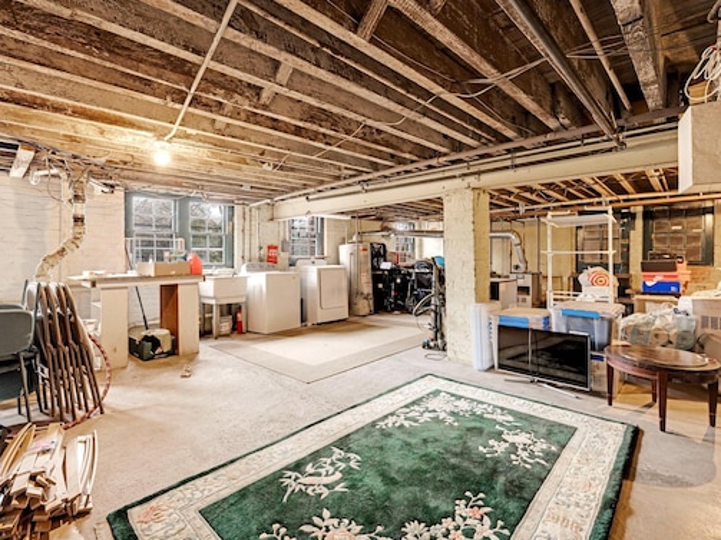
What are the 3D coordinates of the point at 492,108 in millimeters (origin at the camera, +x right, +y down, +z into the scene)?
(1057, -1305, 2860)

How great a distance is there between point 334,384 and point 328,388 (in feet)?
0.43

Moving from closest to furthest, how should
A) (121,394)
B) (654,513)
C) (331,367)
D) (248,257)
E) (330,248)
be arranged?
(654,513) → (121,394) → (331,367) → (248,257) → (330,248)

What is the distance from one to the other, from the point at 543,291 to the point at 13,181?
975 cm

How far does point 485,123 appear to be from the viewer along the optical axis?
3215mm

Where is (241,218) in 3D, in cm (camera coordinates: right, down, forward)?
(-236, -103, 709)

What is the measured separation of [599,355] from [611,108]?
2.20 meters

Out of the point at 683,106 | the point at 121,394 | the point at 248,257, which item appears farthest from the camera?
the point at 248,257

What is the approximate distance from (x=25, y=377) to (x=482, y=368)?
170 inches

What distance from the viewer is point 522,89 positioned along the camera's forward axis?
2.45 metres

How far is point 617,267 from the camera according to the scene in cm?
765

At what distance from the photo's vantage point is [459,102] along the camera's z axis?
258 cm

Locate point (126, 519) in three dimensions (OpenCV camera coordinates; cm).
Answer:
(-116, 124, 182)

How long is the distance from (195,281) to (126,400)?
192cm

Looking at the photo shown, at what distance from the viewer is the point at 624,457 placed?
2.30m

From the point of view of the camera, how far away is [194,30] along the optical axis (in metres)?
2.02

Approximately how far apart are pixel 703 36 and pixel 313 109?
104 inches

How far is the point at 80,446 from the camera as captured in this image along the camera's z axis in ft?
8.07

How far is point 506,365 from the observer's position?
13.0 feet

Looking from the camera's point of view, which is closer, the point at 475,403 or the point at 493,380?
the point at 475,403

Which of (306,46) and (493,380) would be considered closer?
(306,46)

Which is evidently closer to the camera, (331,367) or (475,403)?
(475,403)

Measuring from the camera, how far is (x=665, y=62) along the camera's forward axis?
244 cm
